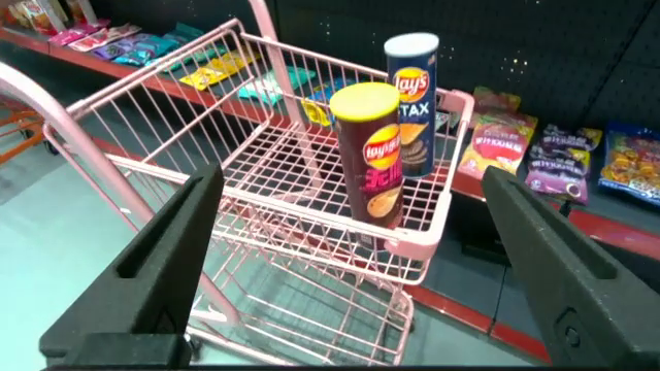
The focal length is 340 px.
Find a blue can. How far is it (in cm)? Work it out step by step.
Location: (416, 99)
Opposite edges: (406, 175), (411, 33)
Apparent span = sqrt((411 - 406)^2 + (175 - 33)^2) = 142 px
Real span ≈ 20.7 cm
Depth = focal length * real span / apparent span = 340 * 20.7 / 142 = 49.6 cm
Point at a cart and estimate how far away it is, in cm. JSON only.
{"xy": [401, 247], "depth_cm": 32.5}
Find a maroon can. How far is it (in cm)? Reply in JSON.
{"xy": [377, 156], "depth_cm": 34.2}
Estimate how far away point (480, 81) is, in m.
0.852
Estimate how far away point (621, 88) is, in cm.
72.2
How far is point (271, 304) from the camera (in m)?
1.043
